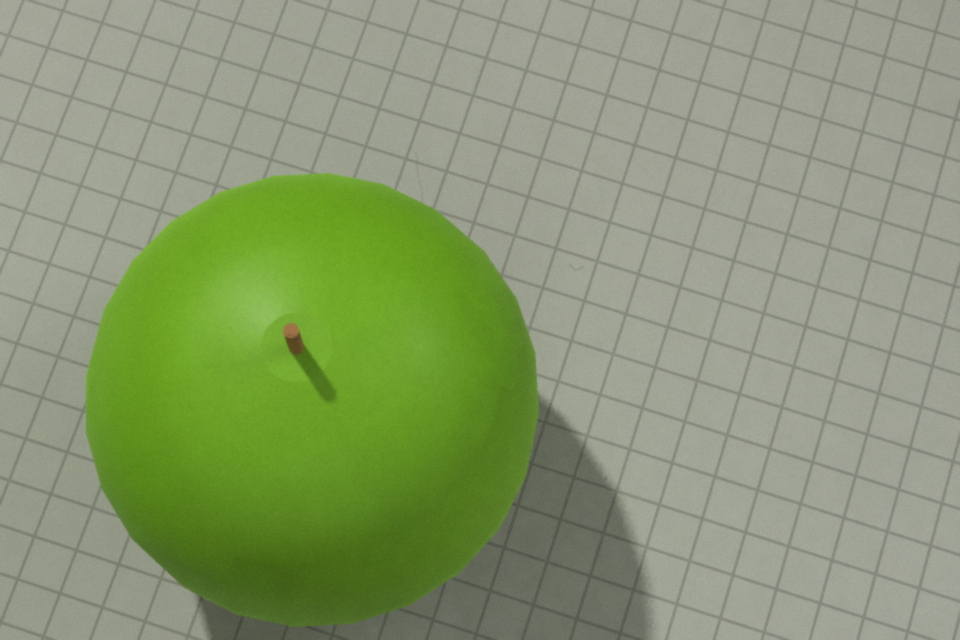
Measured from the camera, the surface at (172, 527) is 0.320 meters away.
distance from the surface at (143, 311) to the surface at (123, 530) is roughly 0.071 meters
Of the surface at (123, 530) and the surface at (415, 486), the one nearer the lens is the surface at (415, 486).
The distance between the lens and the surface at (273, 459) is 0.310 meters.
The distance of the surface at (332, 213) from the surface at (172, 527) is about 0.058 meters.
The surface at (273, 459) and the surface at (349, 539) are 0.019 meters apart.
